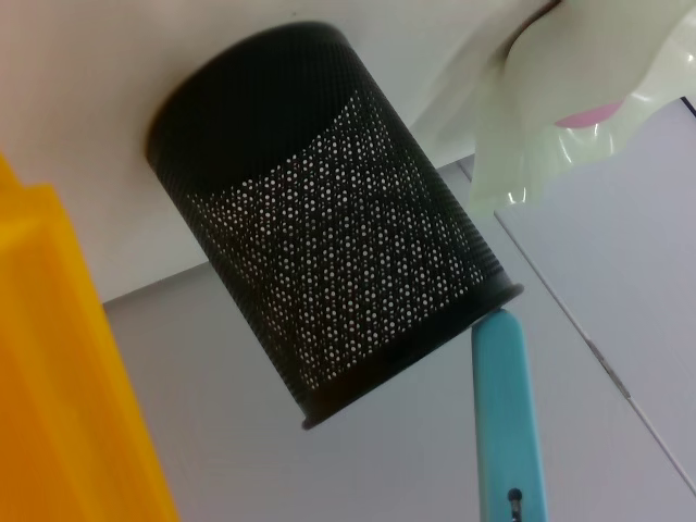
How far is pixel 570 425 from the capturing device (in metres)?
0.441

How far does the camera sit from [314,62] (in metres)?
0.205

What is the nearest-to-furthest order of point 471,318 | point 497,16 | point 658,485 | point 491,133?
point 471,318 → point 497,16 → point 491,133 → point 658,485

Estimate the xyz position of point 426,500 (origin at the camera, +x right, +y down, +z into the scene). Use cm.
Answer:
(4.1, 13.7, 38.0)

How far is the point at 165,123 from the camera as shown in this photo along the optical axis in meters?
0.203

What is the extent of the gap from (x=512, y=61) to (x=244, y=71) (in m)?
0.164

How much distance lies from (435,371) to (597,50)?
21.8 cm

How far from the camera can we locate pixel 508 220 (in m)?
0.512

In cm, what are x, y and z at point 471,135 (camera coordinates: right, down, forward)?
(7.8, -8.5, 44.3)

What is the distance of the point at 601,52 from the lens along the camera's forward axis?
0.276m

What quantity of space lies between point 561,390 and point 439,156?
18.1 cm

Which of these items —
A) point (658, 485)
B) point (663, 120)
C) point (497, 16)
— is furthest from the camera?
point (663, 120)

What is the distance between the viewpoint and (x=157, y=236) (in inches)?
11.44

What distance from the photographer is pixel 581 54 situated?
28.4 cm

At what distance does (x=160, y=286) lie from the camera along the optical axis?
1.189ft

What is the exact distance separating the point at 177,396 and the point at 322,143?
0.204 metres

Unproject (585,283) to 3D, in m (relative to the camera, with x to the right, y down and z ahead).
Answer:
(0.181, 0.016, 0.520)

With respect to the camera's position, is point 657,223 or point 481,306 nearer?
point 481,306

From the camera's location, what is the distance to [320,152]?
20.0 centimetres

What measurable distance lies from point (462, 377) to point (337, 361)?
251 mm

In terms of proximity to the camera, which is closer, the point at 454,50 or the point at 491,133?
the point at 454,50

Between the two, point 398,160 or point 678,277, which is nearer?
point 398,160

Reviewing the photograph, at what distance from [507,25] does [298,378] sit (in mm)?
201
